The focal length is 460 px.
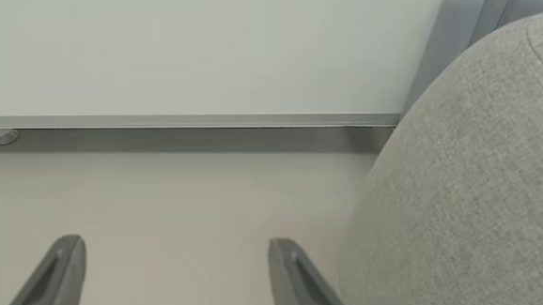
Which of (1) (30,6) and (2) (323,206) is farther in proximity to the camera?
(2) (323,206)

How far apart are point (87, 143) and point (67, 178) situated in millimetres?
76

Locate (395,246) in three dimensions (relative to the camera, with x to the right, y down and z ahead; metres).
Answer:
(0.068, 0.053, 0.275)

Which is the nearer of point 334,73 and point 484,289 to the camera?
point 484,289

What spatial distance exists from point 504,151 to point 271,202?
384 millimetres

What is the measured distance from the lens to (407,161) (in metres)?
0.29

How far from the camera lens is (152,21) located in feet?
1.64

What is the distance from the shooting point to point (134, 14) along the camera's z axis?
1.611 feet

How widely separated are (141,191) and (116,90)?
133 millimetres

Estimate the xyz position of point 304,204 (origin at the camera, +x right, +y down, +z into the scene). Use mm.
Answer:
(41, 65, 596)

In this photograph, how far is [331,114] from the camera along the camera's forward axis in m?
0.61

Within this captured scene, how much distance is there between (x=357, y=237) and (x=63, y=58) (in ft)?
1.25

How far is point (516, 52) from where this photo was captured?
0.26m

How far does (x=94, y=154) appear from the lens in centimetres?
62.8

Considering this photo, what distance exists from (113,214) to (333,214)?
271mm

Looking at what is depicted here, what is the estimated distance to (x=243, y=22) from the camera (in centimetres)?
51.7

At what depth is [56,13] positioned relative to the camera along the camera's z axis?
0.48 meters

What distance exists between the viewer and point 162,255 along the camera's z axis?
0.51m

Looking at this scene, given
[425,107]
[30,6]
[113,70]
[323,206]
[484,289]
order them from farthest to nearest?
[323,206], [113,70], [30,6], [425,107], [484,289]

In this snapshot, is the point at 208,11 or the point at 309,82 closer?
the point at 208,11

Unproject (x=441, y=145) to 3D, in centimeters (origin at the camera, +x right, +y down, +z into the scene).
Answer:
(8.4, -0.2, 26.3)

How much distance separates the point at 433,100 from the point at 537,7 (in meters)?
0.32

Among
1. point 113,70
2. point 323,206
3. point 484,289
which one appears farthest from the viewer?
point 323,206
